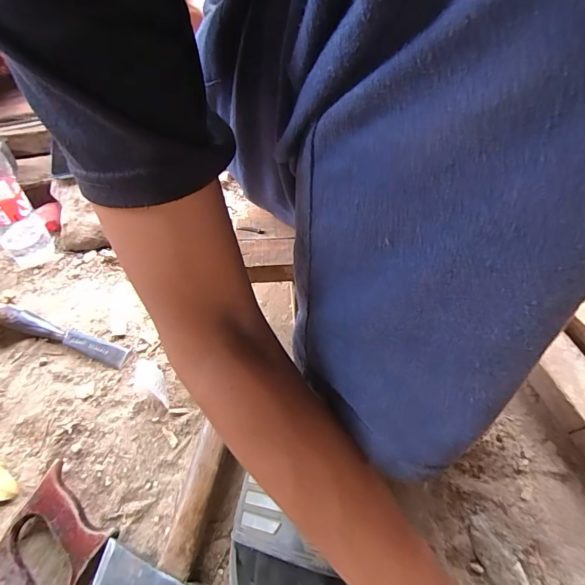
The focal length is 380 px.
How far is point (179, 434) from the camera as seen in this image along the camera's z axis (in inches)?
17.09

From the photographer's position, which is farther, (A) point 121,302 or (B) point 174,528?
(A) point 121,302

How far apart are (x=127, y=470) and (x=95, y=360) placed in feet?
0.461

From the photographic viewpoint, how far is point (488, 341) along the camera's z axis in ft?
0.486

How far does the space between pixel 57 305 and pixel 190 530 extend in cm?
34.6

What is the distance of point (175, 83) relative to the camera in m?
0.154

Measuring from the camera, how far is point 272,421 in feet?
0.698

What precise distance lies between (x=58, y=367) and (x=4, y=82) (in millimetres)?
707

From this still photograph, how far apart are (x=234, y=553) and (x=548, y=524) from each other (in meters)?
0.303

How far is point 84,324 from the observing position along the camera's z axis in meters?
0.500

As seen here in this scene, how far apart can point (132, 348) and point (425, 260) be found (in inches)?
17.09

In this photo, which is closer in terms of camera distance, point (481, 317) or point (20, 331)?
point (481, 317)

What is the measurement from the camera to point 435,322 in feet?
0.508

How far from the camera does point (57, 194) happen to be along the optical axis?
57.4 centimetres

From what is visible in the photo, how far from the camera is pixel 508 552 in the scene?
0.392 meters

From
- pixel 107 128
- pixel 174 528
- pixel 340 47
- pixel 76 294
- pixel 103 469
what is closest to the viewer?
pixel 340 47

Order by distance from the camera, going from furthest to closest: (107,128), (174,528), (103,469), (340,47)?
(103,469) > (174,528) > (107,128) > (340,47)

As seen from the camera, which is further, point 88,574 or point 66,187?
point 66,187

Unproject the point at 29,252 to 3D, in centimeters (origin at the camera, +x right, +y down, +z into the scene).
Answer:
(-41.9, -6.6, 57.0)

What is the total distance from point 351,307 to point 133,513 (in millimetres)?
358

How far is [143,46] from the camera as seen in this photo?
0.472 ft

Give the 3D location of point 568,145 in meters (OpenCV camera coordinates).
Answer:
(0.067, -0.037, 0.094)

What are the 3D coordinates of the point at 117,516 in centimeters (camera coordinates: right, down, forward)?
(-17.9, 22.5, 39.7)
